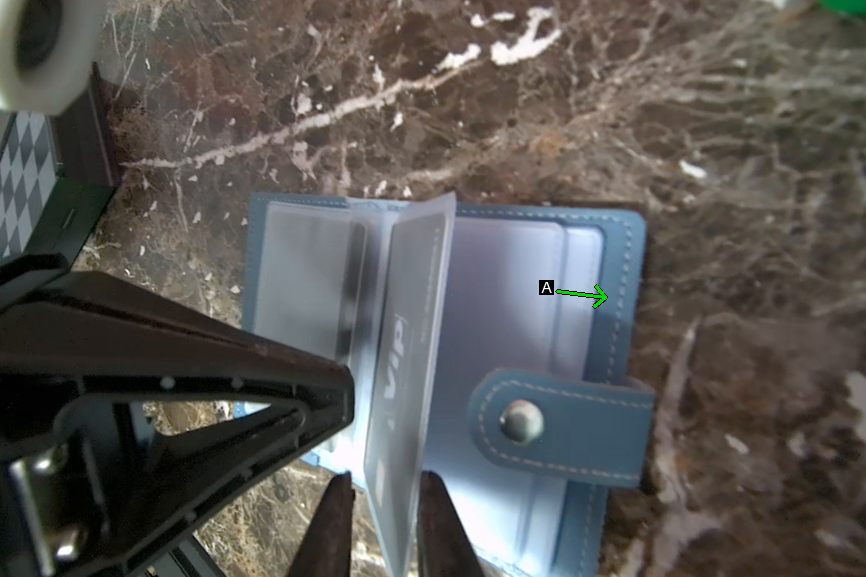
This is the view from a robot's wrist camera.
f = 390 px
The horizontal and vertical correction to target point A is 2.4 inches to the right and 1.4 inches up.
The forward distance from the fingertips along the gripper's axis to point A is 1.1 inches.
